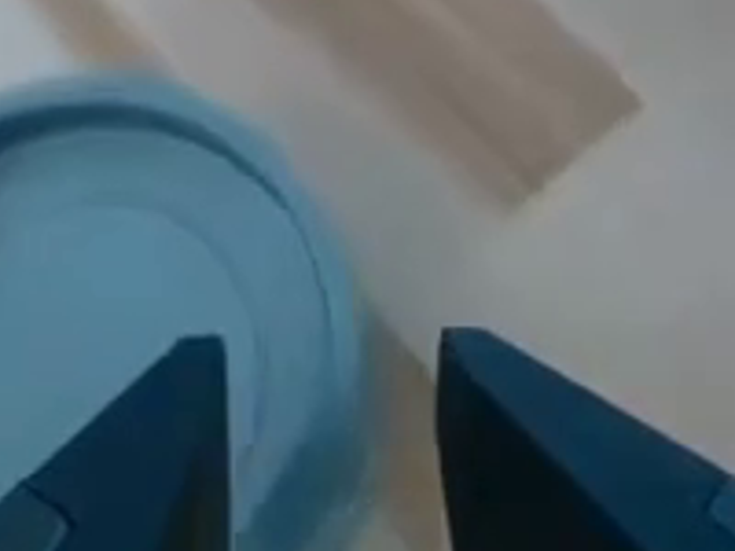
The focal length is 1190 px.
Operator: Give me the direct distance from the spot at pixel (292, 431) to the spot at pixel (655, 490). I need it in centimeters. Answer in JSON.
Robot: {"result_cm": 5.4}
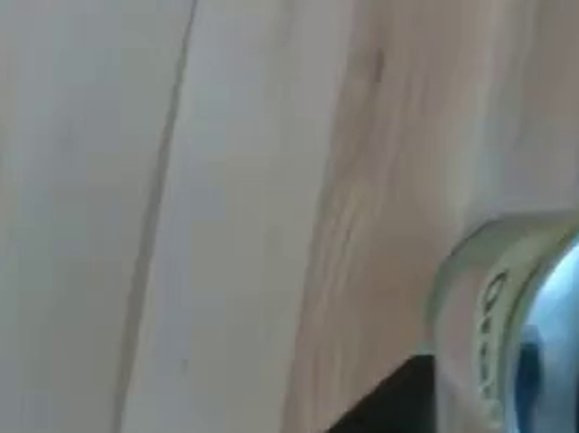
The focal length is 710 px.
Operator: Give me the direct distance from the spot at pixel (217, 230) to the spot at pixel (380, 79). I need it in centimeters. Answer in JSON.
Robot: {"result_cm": 6.4}
